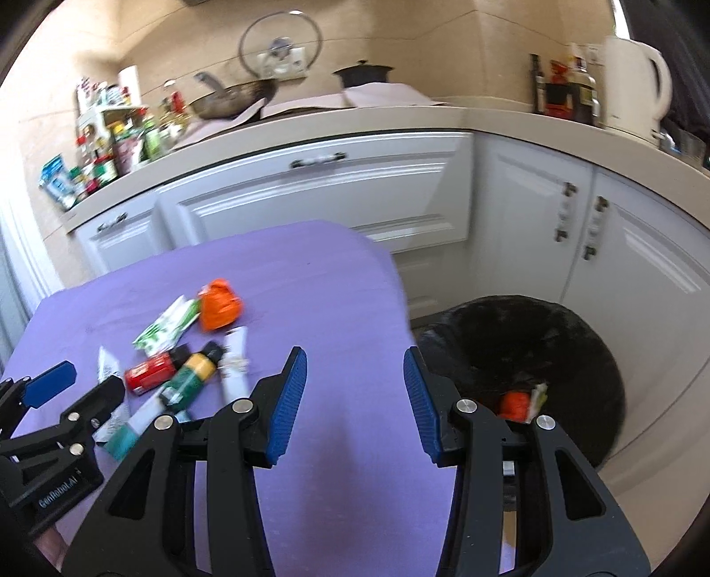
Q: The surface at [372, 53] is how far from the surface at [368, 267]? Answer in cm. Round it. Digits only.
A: 112
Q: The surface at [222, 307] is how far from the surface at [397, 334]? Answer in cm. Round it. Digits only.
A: 15
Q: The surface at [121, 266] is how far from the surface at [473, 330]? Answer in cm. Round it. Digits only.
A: 90
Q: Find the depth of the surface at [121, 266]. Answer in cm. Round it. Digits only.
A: 59
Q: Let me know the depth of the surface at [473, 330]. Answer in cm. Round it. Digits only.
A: 35
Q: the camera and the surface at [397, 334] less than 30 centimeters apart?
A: yes
